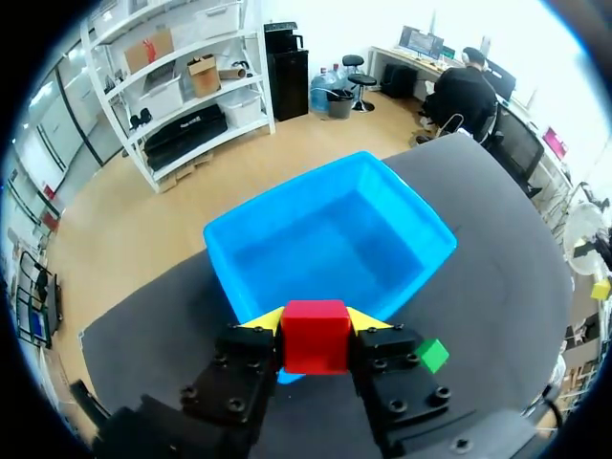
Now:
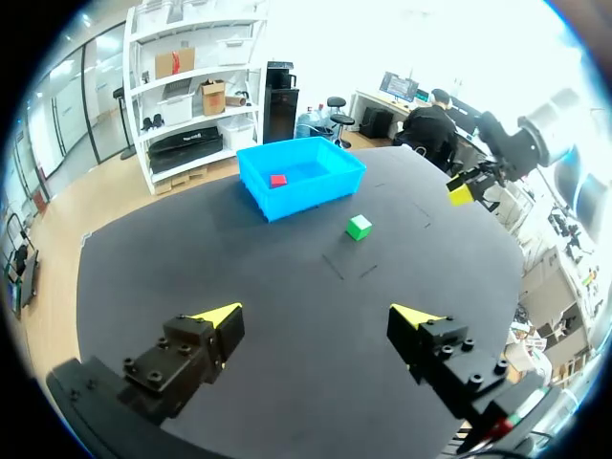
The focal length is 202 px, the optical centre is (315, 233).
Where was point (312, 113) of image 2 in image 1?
[326, 75]
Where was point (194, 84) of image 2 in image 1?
[179, 66]
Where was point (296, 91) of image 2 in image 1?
[305, 52]
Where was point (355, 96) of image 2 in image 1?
[372, 52]
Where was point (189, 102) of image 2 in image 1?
[176, 88]
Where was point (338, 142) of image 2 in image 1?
[360, 104]
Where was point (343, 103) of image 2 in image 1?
[361, 62]
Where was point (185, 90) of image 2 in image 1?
[170, 75]
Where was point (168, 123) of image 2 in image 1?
[157, 116]
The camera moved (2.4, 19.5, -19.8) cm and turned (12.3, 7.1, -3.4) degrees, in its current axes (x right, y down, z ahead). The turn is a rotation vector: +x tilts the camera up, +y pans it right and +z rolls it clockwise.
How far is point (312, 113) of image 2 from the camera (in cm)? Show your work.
Match in image 1: (326, 75)
Lens distortion: too large to triangulate
Estimated depth ≈ 195.8 cm
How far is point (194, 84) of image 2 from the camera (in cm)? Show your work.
Match in image 1: (179, 66)
Lens distortion: too large to triangulate
Estimated depth ≈ 111.7 cm
